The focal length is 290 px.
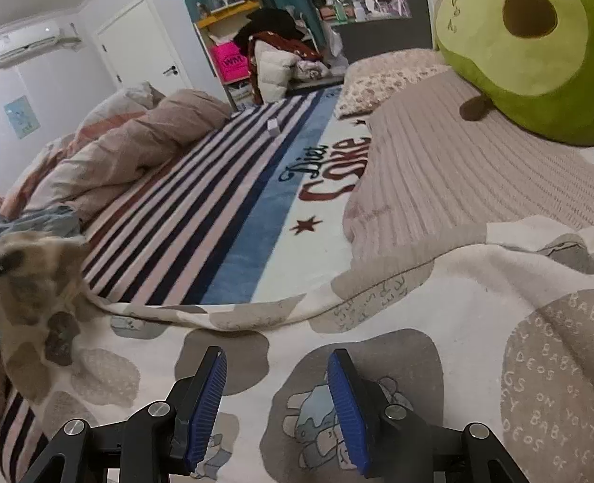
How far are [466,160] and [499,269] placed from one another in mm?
177

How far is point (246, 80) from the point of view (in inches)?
93.10

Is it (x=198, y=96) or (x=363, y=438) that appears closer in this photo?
(x=363, y=438)

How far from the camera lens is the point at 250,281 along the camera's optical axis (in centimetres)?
31.8

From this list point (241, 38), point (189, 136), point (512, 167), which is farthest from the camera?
point (241, 38)

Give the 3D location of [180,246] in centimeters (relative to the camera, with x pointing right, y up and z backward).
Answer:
(-18.0, -0.4, -43.1)

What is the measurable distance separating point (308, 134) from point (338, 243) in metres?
0.426

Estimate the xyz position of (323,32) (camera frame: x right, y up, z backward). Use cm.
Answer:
(29.0, 197.6, -221.9)

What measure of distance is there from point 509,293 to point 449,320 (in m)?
0.031

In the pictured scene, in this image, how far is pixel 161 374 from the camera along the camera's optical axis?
0.767ft

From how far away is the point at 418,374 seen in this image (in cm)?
10.2

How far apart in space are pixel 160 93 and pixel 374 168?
1.022 m

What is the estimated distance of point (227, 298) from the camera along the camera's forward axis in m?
0.306

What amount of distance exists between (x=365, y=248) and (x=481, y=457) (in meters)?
0.194

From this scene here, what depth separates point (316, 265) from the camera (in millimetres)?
302

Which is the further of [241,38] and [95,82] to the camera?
[95,82]

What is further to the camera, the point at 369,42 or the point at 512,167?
the point at 369,42

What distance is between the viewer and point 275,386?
0.571 ft

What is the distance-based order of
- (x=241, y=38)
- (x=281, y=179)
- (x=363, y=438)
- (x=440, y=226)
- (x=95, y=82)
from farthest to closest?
(x=95, y=82), (x=241, y=38), (x=281, y=179), (x=440, y=226), (x=363, y=438)

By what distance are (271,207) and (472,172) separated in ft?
0.946

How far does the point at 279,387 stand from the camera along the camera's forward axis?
17.1 cm

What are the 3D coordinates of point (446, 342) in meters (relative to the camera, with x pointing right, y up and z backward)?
(0.063, -0.040, -0.105)

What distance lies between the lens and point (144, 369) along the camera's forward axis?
0.244 meters
